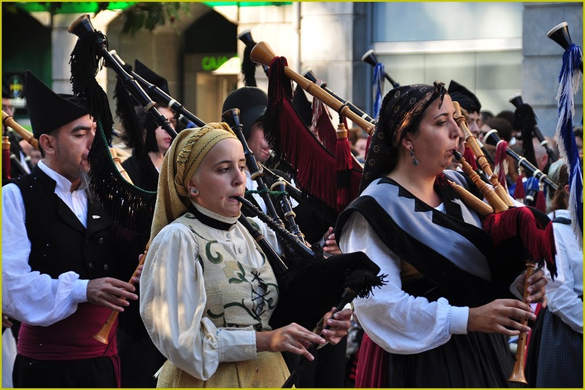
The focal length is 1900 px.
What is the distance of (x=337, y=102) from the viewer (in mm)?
8820

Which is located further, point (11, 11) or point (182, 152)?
point (11, 11)

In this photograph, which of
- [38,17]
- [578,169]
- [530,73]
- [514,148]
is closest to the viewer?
[578,169]

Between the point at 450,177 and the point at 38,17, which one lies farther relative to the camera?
the point at 38,17

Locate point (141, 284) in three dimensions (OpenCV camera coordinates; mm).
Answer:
(-525, 312, 6602)

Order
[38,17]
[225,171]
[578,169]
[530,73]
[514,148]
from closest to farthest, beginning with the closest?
[225,171] < [578,169] < [514,148] < [530,73] < [38,17]

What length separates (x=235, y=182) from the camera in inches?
267

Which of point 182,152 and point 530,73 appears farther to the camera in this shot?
point 530,73

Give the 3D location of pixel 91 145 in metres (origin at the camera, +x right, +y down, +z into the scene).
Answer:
(-0.98, -0.24, 9.28)

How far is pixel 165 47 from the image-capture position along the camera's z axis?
30609 mm

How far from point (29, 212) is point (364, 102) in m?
16.8

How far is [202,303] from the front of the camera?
6.41 m

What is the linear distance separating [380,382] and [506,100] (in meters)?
17.7

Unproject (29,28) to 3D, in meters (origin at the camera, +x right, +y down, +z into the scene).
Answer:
(-4.40, -2.78, 31.86)

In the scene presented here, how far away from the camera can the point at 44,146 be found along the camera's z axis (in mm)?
9773

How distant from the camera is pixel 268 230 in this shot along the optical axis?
7547 mm

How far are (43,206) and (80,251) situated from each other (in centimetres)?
29

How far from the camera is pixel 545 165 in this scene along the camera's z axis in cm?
1543

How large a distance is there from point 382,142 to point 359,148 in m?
10.1

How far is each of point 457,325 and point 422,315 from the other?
150 millimetres

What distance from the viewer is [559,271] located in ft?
29.3

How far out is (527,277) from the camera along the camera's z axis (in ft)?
23.0

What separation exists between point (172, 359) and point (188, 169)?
79 centimetres
